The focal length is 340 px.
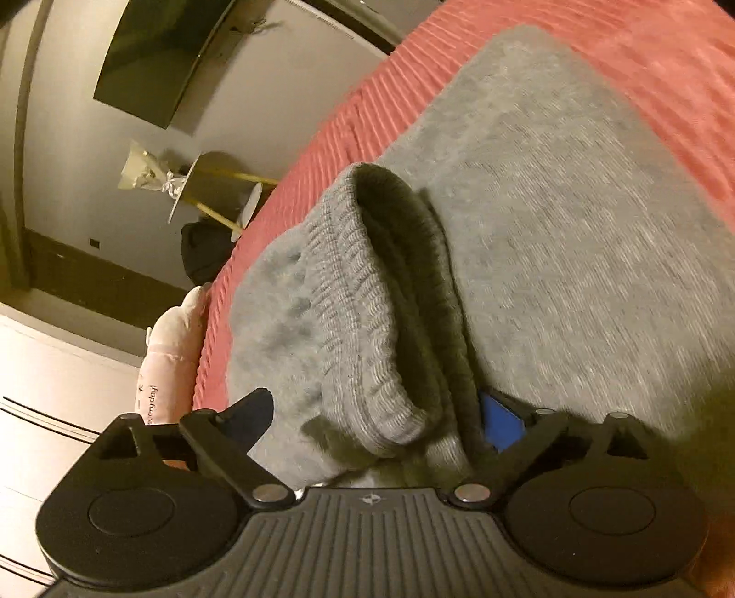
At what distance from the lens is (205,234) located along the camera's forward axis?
1848 mm

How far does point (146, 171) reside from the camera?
4.667 feet

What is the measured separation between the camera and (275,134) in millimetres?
1678

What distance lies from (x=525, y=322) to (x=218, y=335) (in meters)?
0.564

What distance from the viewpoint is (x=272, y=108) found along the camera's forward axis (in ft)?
5.089

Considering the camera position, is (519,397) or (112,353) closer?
(519,397)

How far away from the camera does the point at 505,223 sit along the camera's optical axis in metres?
0.145

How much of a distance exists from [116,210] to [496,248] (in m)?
2.580

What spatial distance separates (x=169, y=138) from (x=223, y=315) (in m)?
1.680

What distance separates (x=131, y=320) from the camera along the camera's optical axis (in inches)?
92.87

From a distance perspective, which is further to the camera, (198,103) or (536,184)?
(198,103)

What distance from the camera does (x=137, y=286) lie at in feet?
7.753

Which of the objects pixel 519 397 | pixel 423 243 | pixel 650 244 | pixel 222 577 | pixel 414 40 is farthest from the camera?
pixel 414 40

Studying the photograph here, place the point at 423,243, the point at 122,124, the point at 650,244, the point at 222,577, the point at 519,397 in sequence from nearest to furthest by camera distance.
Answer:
the point at 222,577 → the point at 650,244 → the point at 519,397 → the point at 423,243 → the point at 122,124

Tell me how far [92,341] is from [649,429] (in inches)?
78.23

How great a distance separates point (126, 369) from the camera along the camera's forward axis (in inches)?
53.59

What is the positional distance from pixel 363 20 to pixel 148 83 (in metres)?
1.130

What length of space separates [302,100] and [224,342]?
5.104 ft

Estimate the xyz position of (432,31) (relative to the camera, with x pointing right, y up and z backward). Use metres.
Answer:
(0.071, 0.347, -0.310)

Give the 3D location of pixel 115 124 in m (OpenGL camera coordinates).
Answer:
(-1.519, 1.113, -1.335)

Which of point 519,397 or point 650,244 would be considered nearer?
point 650,244

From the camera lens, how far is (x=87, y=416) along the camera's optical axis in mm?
1206

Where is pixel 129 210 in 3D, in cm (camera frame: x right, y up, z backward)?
(-168.2, 71.9, -183.6)
